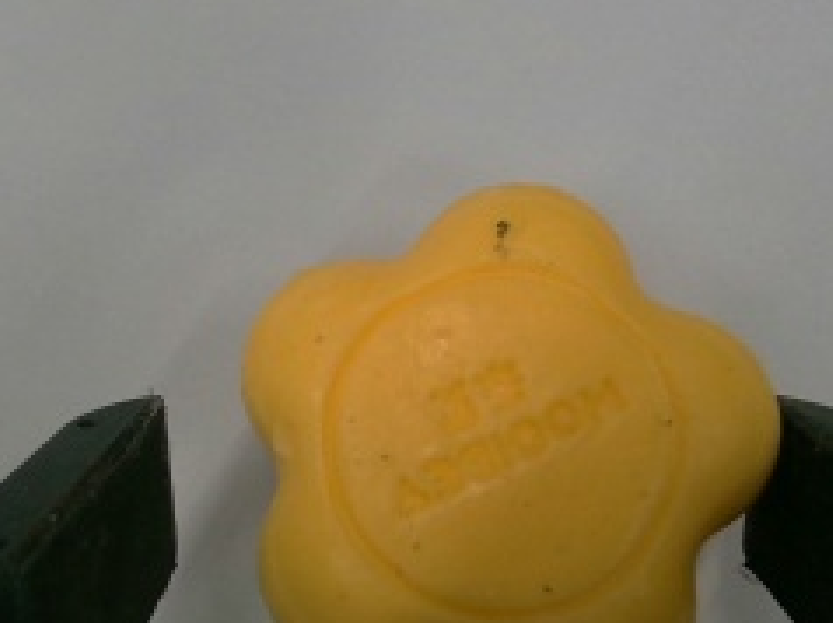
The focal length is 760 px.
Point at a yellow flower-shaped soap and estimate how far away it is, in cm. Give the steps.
Location: (519, 421)
Opposite edges: (252, 341), (697, 547)
Size in pixels = sqrt((697 - 252)^2 + (547 - 341)^2) = 490 px
Actual size: about 5.6 cm
Depth = focal length * actual size / size in pixels = 760 * 5.6 / 490 = 8.7 cm
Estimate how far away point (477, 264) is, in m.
0.088
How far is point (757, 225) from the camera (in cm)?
12.1
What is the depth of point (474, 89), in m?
0.129
